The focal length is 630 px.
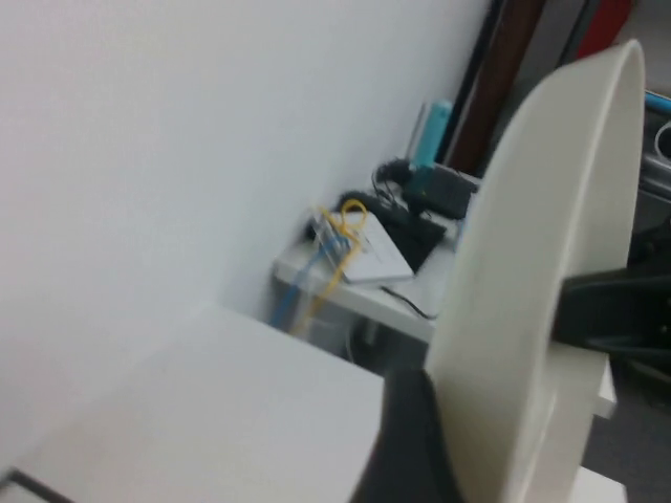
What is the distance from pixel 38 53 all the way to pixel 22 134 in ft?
0.162

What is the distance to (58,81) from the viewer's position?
0.401 metres

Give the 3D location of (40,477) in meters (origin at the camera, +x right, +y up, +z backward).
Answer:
(-0.231, -0.168, -0.510)

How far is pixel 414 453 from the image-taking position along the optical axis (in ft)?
0.267

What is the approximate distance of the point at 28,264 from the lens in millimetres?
440

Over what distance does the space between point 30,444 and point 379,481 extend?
0.527 m

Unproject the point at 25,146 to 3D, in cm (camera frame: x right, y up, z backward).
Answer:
(-18.9, 7.4, -39.6)

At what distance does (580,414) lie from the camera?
26.1 cm

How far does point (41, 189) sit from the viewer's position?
0.423 meters

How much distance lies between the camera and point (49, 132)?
411mm

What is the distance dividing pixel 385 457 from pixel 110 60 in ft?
1.383

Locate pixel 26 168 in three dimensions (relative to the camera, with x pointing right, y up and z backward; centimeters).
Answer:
(-19.2, 6.2, -40.4)

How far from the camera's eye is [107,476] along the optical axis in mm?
537

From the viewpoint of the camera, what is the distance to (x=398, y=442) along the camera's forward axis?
3.31 inches

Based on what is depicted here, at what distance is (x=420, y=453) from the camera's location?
0.081 metres
